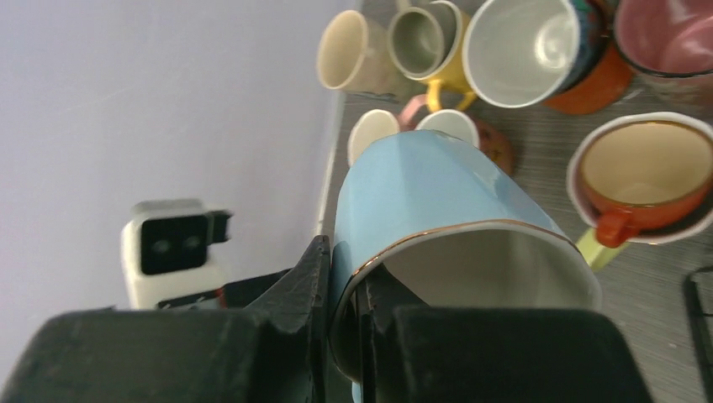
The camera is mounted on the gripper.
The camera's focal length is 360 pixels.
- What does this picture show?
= A gripper with dark fingers is at a light blue cup, with many other colourful cups and mugs on the surface beyond it.
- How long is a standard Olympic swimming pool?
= A standard Olympic swimming pool is 50 metres long.
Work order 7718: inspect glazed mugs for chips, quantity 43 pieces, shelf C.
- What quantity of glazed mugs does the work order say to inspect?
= The work order says to inspect 43 pieces.
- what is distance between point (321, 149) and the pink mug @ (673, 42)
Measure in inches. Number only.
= 21.6
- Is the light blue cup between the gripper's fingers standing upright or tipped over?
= The light blue cup is tipped over, with its open rim facing the gripper.
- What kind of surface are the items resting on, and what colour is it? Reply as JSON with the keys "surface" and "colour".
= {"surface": "wood-look surface", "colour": "grey"}
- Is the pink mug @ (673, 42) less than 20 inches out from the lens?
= yes
